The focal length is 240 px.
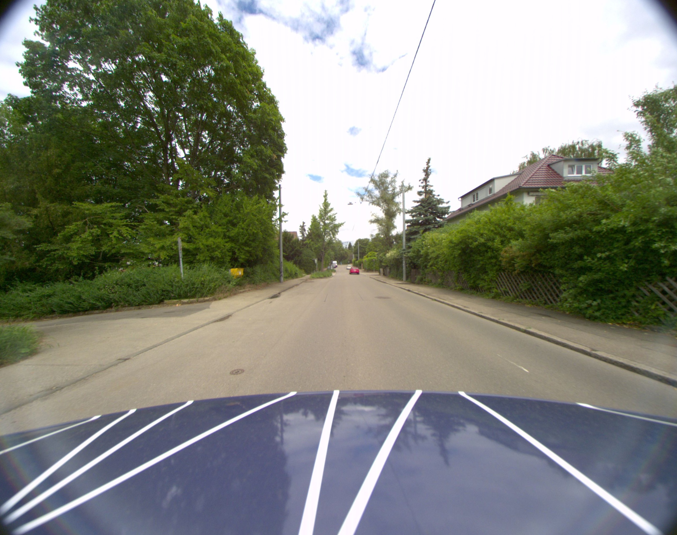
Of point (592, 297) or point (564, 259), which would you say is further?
point (564, 259)

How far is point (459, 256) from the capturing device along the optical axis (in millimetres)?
11015

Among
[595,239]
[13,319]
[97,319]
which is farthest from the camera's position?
[13,319]

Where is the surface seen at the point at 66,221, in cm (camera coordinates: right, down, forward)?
(-1322, -224, 1177)

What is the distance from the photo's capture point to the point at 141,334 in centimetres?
634

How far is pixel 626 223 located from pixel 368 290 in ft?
39.8

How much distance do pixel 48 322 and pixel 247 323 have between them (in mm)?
9211

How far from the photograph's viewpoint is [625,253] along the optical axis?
5151mm

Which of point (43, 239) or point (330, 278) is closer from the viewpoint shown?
point (43, 239)

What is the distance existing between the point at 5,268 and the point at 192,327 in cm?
392

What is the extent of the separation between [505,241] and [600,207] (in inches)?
154

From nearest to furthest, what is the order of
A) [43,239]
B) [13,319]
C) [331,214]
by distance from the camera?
[13,319] → [43,239] → [331,214]

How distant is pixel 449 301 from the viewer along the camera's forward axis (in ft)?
35.6

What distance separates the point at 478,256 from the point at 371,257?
43.3 metres

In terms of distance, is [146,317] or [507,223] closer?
[146,317]

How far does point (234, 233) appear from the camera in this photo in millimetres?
14353

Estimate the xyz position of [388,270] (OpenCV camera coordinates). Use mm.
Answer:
(6891, 363, 33650)

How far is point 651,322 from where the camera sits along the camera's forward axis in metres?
5.01

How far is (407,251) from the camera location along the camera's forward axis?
73.6 ft

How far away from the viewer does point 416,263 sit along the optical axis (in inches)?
759

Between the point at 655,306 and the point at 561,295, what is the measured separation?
84.5 inches

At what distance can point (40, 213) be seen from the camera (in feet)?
34.5

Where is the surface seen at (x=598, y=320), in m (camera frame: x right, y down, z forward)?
(6.13, 1.24, 5.77)
